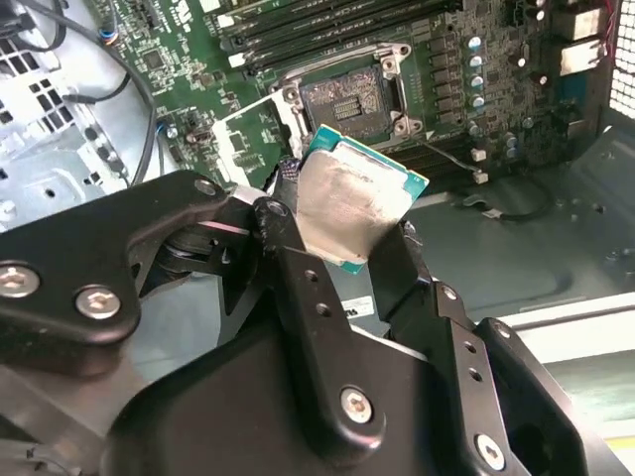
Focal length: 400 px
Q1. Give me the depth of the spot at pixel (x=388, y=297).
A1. ~5.2 inches

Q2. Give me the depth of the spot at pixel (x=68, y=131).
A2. ~9.5 inches

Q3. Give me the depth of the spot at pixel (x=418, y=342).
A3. ~4.1 inches

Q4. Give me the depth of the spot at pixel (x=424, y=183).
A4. ~5.6 inches

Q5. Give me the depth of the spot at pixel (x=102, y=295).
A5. ~2.5 inches

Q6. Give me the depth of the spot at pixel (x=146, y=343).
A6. ~11.6 inches

